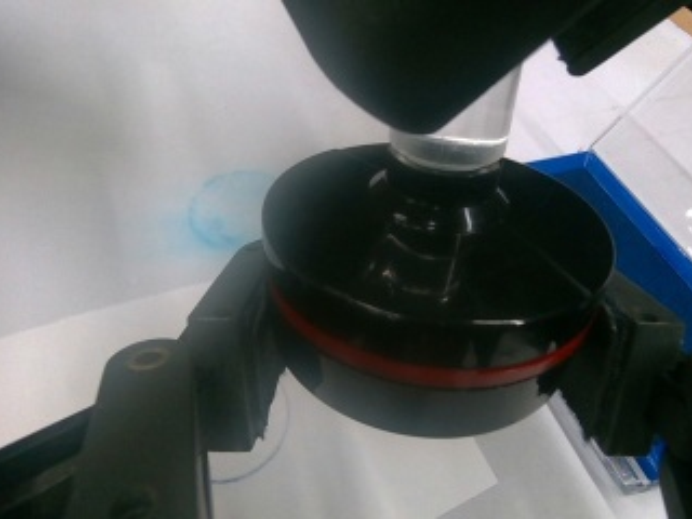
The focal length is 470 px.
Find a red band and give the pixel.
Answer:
[448,377]

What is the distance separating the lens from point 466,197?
7.6cm

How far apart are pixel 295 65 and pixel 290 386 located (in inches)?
7.21

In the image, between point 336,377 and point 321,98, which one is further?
point 321,98

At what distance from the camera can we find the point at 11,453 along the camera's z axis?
63 mm

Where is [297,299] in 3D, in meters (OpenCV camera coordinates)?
(-0.007, 0.006, 0.074)

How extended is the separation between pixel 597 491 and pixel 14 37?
12.70 inches

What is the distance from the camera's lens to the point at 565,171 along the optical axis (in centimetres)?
22.1

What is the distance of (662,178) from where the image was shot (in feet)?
0.829

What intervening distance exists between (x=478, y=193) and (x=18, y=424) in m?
0.146

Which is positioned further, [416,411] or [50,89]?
[50,89]

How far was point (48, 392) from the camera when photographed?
147 mm

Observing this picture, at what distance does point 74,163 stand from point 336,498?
0.549 feet

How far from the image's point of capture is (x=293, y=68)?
26.2 cm

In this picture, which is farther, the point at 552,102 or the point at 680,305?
the point at 552,102

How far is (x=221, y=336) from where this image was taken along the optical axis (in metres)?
0.070

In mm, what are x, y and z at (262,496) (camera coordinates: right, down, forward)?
(-24, 69, 138)

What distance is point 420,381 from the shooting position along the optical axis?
0.226 ft
